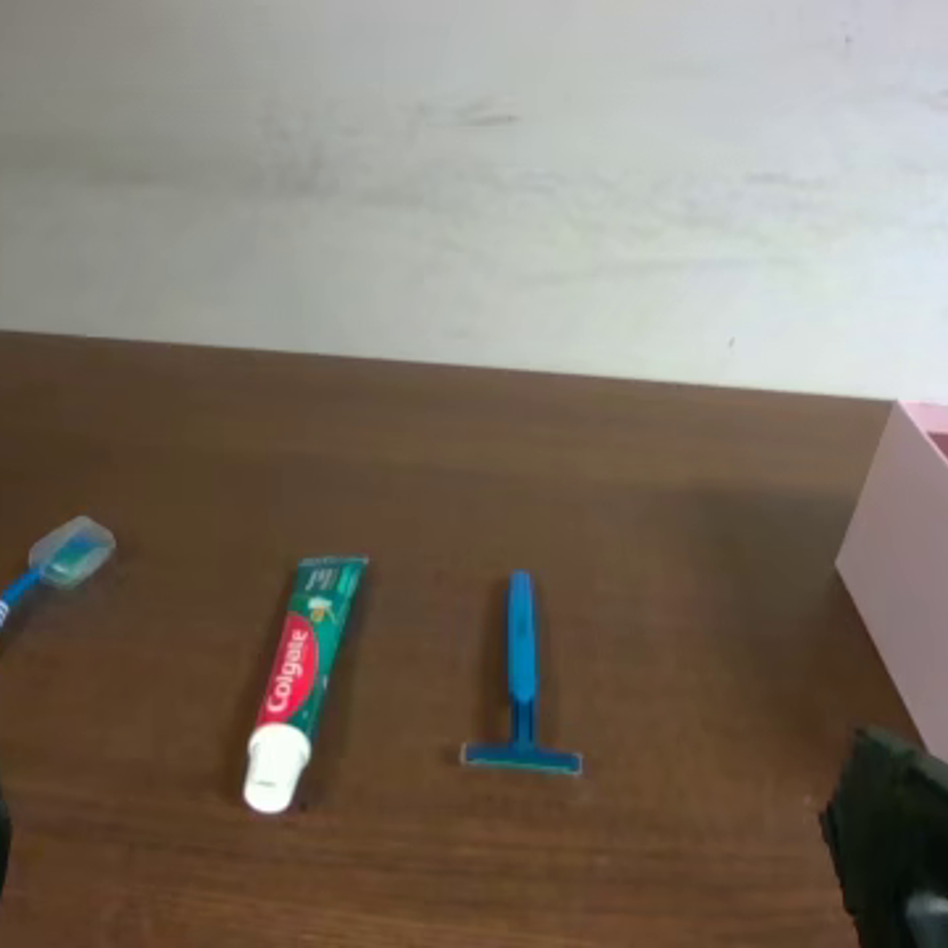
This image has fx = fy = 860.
The gripper's remaining advance to be level with the toothpaste tube seen at [327, 578] is 249 mm.
The cap seen at [280, 749] is located 205 mm from the end effector's fingertips.
The forward offset of the toothbrush seen at [64, 556] from the gripper's fingertips along the gripper's axis is 259 mm.
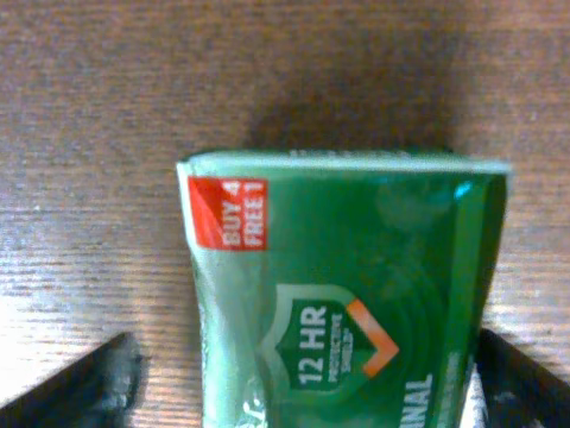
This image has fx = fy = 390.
The green soap packet seen at [343, 239] is located 47 mm from the end effector's fingertips.
